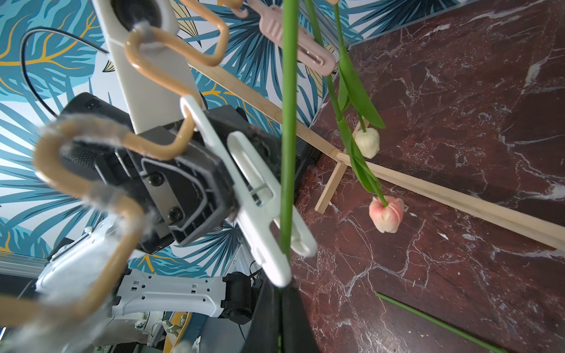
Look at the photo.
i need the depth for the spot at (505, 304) 22.6 centimeters
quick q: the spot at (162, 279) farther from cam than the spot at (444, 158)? Yes
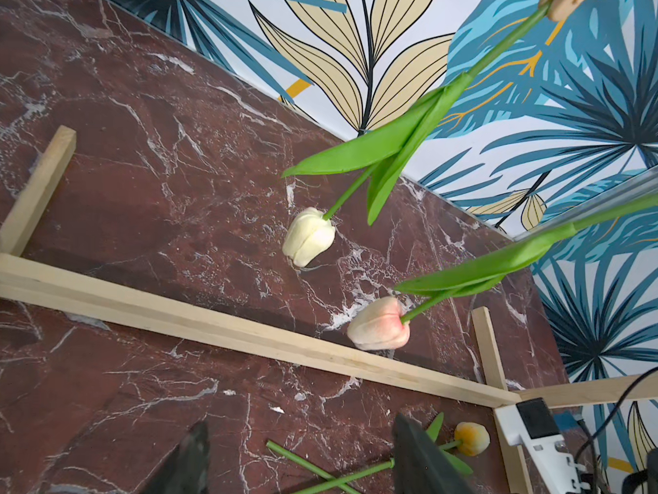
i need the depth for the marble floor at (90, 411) 22.3 centimeters
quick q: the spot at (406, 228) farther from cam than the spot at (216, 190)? Yes
